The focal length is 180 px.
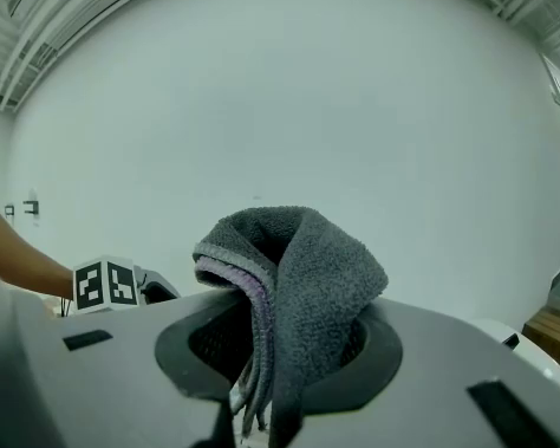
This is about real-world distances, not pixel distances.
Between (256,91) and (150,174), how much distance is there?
18.14 inches

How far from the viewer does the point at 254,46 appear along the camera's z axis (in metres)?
0.449

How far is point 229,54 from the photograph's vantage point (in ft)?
1.513

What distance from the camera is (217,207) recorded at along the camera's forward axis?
511 millimetres

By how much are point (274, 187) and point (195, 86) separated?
0.475 meters

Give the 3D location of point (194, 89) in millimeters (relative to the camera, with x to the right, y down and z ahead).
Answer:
(-312, -466, 488)

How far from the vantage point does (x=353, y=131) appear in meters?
0.450

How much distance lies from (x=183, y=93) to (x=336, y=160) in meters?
0.585

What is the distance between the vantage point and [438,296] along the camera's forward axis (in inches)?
18.31

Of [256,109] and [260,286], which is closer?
[260,286]

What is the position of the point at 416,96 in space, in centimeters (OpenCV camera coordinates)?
(46.4, -41.0, 41.1)

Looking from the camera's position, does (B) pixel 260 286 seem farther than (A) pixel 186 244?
No

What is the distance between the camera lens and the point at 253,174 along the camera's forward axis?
493 millimetres

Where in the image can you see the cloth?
(295, 263)

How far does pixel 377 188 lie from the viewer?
0.459 meters

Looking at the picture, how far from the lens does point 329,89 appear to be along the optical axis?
444 mm

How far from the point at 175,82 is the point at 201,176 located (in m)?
0.418

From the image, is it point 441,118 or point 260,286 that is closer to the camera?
point 260,286
